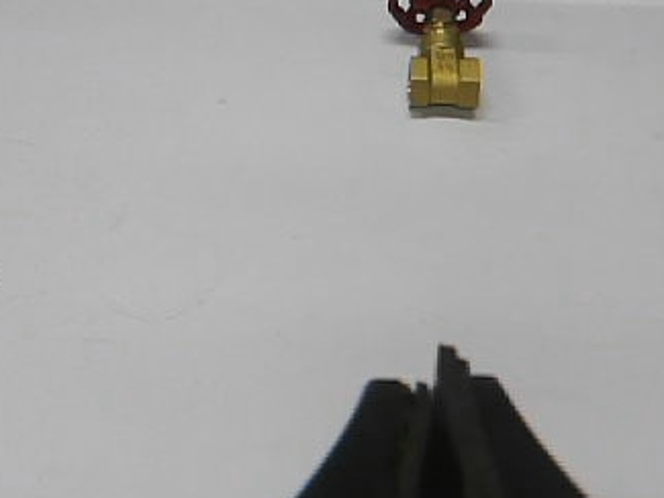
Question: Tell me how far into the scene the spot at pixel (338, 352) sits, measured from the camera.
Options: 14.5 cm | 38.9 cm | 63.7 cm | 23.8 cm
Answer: 38.9 cm

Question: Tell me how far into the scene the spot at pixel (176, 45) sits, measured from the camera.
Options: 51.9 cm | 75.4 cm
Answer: 51.9 cm

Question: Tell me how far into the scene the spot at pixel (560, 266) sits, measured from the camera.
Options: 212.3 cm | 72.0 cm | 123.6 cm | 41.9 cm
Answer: 41.9 cm

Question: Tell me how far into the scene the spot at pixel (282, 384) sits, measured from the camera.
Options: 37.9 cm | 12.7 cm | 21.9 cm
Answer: 37.9 cm

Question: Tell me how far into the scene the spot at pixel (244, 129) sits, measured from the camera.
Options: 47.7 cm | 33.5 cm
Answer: 47.7 cm

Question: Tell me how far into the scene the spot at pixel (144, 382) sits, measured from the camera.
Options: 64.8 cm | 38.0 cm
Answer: 38.0 cm

